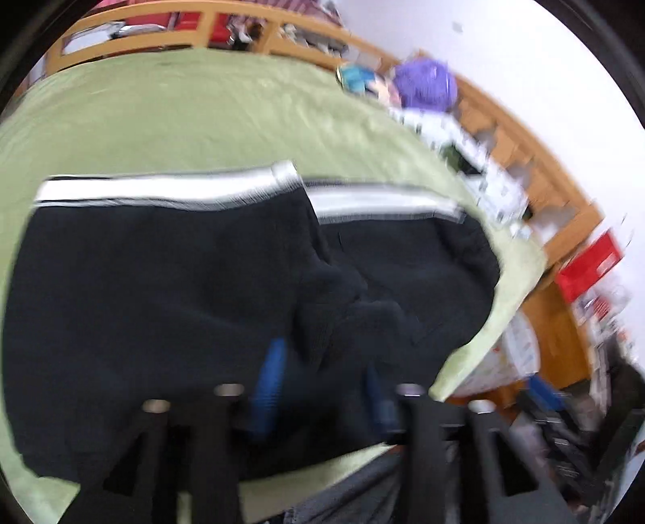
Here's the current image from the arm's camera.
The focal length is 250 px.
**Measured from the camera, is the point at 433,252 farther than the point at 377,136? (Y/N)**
N

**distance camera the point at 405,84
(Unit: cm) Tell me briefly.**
90.4cm, roughly.

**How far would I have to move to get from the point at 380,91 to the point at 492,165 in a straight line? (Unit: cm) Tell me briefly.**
roughly 59.5cm

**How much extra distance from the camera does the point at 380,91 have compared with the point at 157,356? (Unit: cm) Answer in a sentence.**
The point at 380,91 is 66.5cm farther back.

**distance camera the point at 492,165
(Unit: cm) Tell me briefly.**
Somewhere near 83.0cm.

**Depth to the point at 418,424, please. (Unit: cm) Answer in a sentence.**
It's roughly 6.0cm from the lens.

